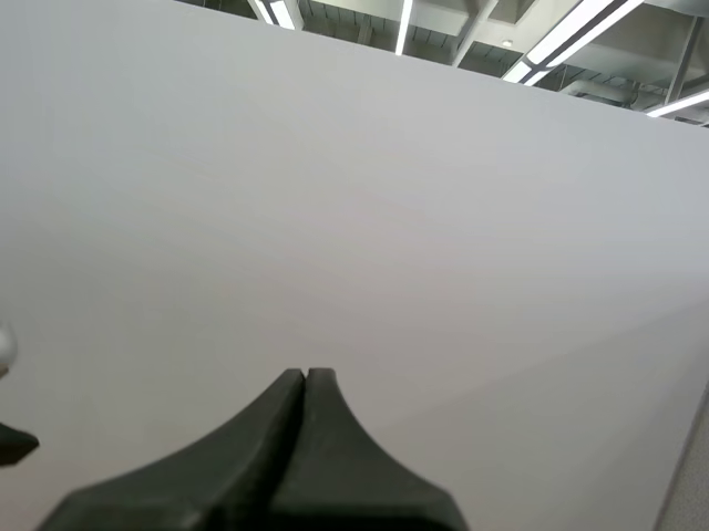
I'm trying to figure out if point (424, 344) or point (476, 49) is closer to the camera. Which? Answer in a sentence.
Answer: Between point (424, 344) and point (476, 49), the lens is nearest to point (424, 344).
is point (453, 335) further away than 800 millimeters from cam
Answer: Nope.
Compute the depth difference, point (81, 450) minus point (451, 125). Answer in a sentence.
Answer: Along the optical axis, point (81, 450) lies beyond point (451, 125) by 76 millimeters.
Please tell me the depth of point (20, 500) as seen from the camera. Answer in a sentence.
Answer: Relative to the camera, point (20, 500) sits at a depth of 559 millimeters.
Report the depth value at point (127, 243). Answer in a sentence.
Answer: Seen from the camera, point (127, 243) lies at a depth of 497 millimeters.
